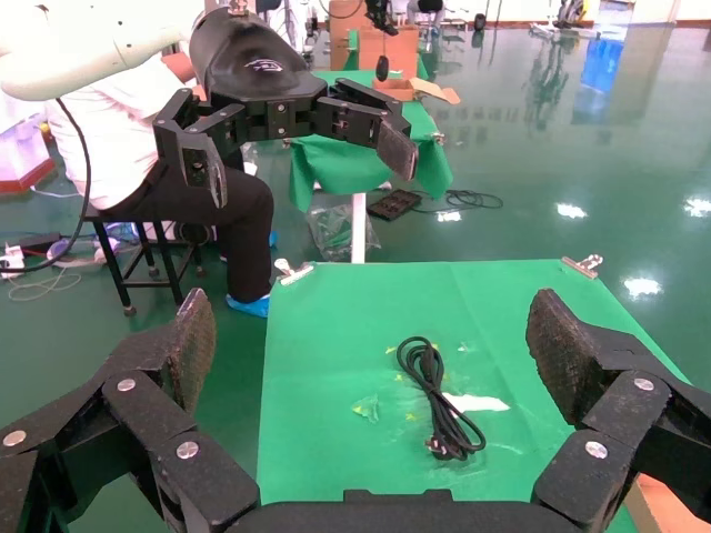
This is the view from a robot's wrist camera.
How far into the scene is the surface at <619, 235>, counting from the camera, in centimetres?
278.9 centimetres.
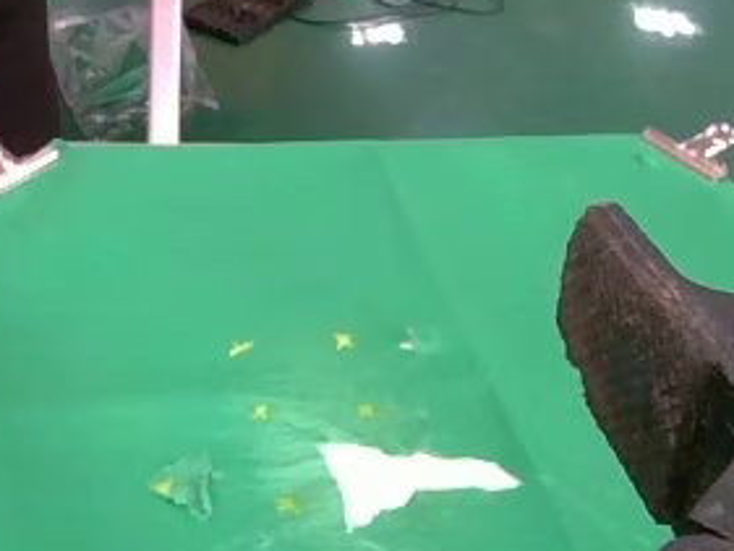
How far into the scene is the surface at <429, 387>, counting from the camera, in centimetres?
75.6 centimetres.
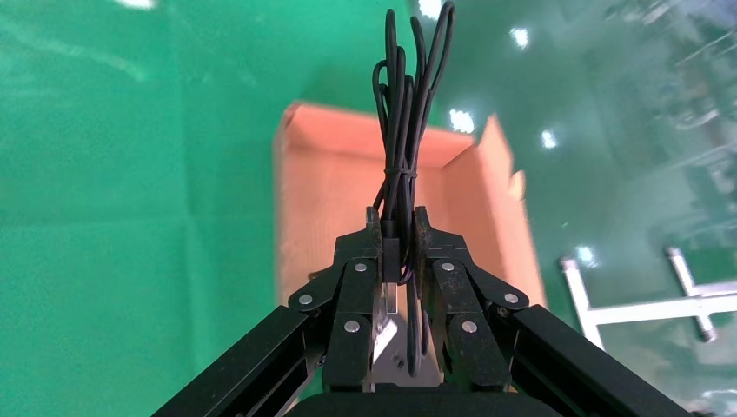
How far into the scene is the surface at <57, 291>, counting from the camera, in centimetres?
23.2 centimetres.
